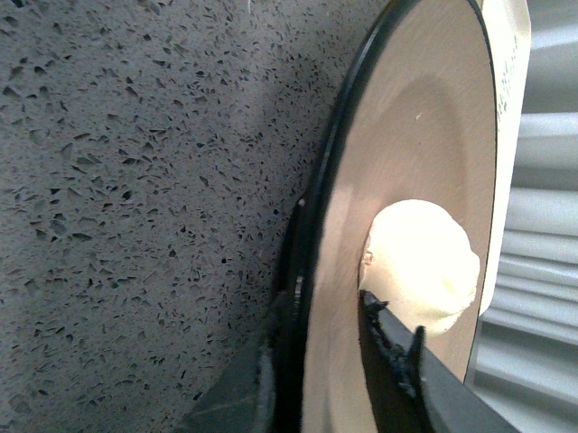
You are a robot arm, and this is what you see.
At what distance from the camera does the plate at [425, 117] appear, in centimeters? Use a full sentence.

The distance from the camera to the plate at [425, 117] is 15.7 cm.

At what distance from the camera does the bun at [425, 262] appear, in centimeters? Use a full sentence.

The distance from the camera to the bun at [425, 262] is 12.4 cm.

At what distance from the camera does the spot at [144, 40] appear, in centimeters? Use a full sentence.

The distance from the camera to the spot at [144, 40] is 9.2 cm.

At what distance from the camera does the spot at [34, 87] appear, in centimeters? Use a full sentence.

The distance from the camera to the spot at [34, 87] is 7.6 cm.

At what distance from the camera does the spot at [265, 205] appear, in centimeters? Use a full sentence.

The distance from the camera to the spot at [265, 205] is 13.4 cm.

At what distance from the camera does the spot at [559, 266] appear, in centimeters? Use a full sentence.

The distance from the camera to the spot at [559, 266] is 50.2 cm.

